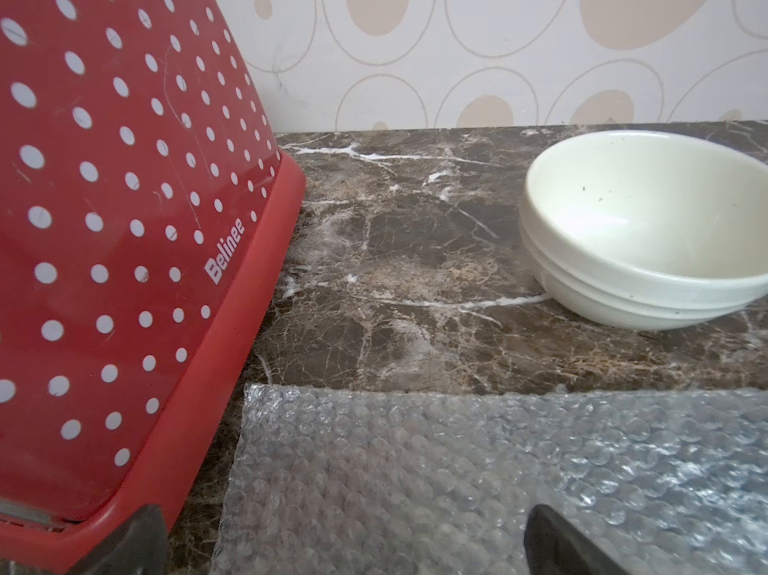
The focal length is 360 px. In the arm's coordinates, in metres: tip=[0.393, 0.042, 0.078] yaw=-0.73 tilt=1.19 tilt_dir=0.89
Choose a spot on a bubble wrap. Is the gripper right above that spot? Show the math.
Bubble wrap: pixel (383, 491)
Spot straight below the gripper: (363, 571)
Gap right in the image ≈ 0.011 m
Gap up in the image ≈ 0.028 m
Image right, in the arm's axes = (cos(yaw), sin(yaw)) = (cos(-0.73), sin(-0.73)) = (0.745, -0.667)
Image up, in the arm's axes = (-sin(yaw), cos(yaw)) = (0.667, 0.745)
Move = gap right * image right + gap up * image up = 0.011 * (0.745, -0.667) + 0.028 * (0.667, 0.745) = (0.027, 0.014) m
New position = tip + move = (0.393, 0.042) + (0.027, 0.014) = (0.420, 0.056) m
Length of the move = sqrt(0.027^2 + 0.014^2) = 0.030 m
Lined up (within 0.02 m)? 0.030 >= 0.02, so no
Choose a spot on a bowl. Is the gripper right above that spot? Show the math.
Bowl: pixel (665, 228)
Spot straight below the gripper: (363, 571)
Gap right in the image ≈ 0.181 m
Gap up in the image ≈ 0.149 m
Image right, in the arm's axes = (cos(yaw), sin(yaw)) = (cos(-0.73), sin(-0.73)) = (0.745, -0.667)
Image up, in the arm's axes = (-sin(yaw), cos(yaw)) = (0.667, 0.745)
Move = gap right * image right + gap up * image up = 0.181 * (0.745, -0.667) + 0.149 * (0.667, 0.745) = (0.234, -0.010) m
New position = tip + move = (0.393, 0.042) + (0.234, -0.010) = (0.627, 0.032) m
Length of the move = sqrt(0.234^2 + (-0.010)^2) = 0.234 m
Lined up (within 0.02 m)? 0.234 >= 0.02, so no
